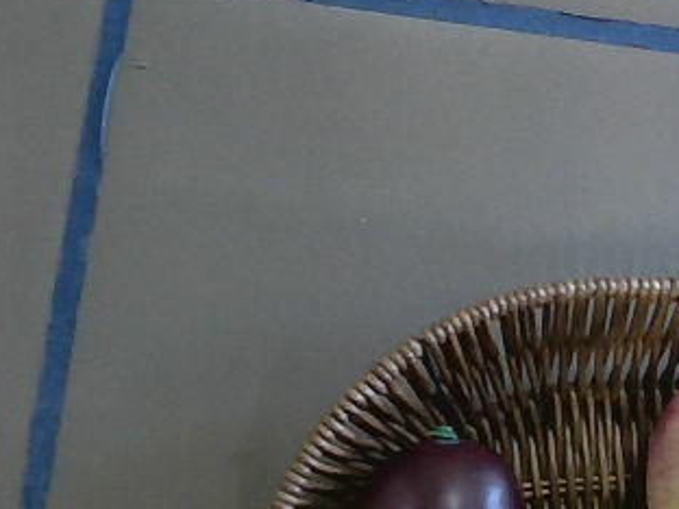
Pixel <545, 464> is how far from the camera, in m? 0.325 m
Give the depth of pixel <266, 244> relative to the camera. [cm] 36.0 cm
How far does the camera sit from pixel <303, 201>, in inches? 14.3 in
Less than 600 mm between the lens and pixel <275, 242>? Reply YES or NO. YES
